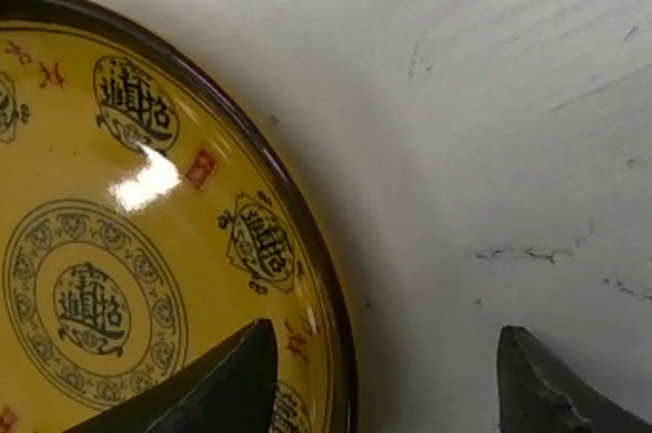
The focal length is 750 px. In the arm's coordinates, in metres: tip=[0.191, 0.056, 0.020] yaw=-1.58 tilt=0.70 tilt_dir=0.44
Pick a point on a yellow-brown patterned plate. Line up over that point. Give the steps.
Yellow-brown patterned plate: pixel (75, 280)
Where the gripper would land: (403, 328)
Offset right in the image ≈ -0.084 m
Offset up in the image ≈ 0.003 m
Image right, in the arm's axes = (cos(yaw), sin(yaw)) = (cos(-1.58), sin(-1.58)) = (-0.009, -1.000)
Image up, in the arm's axes = (-sin(yaw), cos(yaw)) = (1.000, -0.009)
Move = offset right × image right + offset up × image up = -0.084 × (-0.009, -1.000) + 0.003 × (1.000, -0.009) = (0.004, 0.084) m
New position = tip + move = (0.191, 0.056) + (0.004, 0.084) = (0.195, 0.140) m
Distance to move = √(0.004² + 0.084²) = 0.084 m
Lined up already (within 0.02 m)? 0.084 ≥ 0.02, so no
